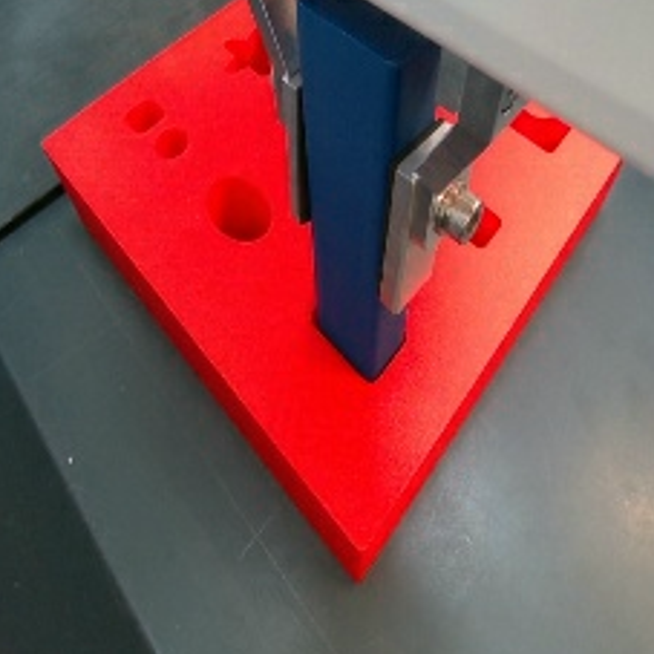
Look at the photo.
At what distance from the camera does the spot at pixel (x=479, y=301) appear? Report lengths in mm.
191 millimetres
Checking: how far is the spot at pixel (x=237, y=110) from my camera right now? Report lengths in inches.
9.5 inches
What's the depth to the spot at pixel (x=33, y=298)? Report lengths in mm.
258 millimetres
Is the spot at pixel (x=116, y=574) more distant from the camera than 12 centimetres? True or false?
True
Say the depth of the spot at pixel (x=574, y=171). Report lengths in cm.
21.9 centimetres
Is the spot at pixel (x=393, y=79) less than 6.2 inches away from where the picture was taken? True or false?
True
